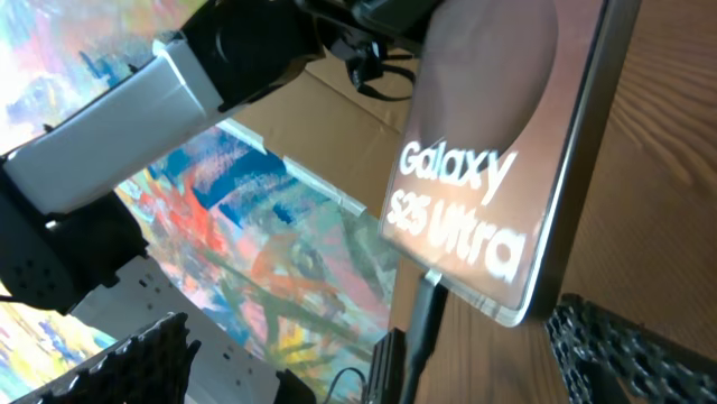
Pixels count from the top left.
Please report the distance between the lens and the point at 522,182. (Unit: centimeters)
8.4 cm.

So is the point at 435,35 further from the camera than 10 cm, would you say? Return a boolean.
True

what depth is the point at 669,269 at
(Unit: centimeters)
25.2 cm.

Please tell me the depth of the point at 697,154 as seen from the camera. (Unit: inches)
11.2 in.

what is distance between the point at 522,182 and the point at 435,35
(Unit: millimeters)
78 mm.

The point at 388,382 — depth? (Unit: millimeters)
481 mm.

